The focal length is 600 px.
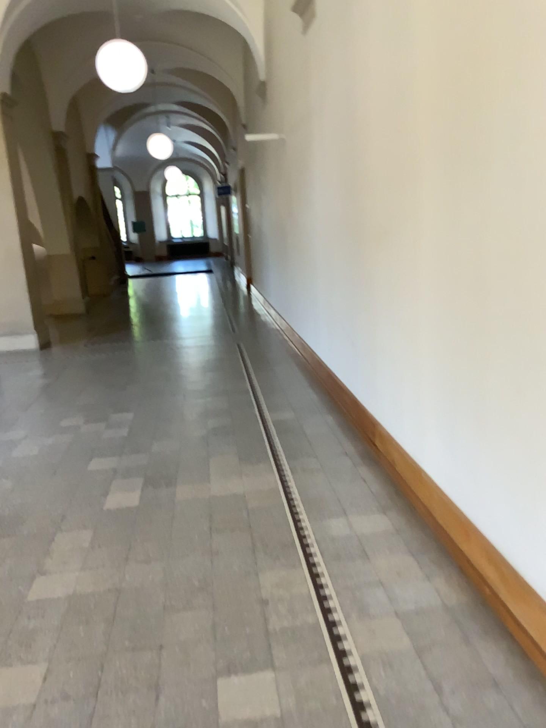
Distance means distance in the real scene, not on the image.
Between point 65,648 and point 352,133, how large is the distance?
3.14 meters

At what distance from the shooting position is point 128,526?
3.09 m

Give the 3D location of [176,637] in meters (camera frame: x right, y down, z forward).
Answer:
(-0.36, 1.05, 2.25)

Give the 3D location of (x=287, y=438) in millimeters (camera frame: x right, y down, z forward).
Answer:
(106, 563, 4137)

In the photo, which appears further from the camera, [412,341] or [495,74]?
[412,341]

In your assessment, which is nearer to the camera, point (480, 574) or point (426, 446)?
point (480, 574)

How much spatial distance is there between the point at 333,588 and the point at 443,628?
18.4 inches

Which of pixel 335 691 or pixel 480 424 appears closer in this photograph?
pixel 335 691

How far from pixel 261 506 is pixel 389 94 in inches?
87.3

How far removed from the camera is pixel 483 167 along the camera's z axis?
6.97 feet

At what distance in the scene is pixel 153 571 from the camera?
2.68 meters

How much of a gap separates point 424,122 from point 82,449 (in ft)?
9.97

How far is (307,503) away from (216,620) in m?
1.00

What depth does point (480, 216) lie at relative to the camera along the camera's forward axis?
2186 millimetres

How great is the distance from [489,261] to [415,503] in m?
1.41

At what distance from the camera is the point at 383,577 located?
8.25 feet

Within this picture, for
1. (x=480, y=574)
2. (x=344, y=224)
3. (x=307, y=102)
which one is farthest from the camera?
(x=307, y=102)

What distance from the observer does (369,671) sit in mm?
2008

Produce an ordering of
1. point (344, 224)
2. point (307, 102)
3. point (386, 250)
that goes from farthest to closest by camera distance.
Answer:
point (307, 102) → point (344, 224) → point (386, 250)

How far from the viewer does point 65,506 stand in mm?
3361

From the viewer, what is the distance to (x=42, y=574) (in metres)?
2.71

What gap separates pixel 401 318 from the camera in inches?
126

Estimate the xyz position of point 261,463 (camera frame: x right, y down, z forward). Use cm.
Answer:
(-6, 67, 376)
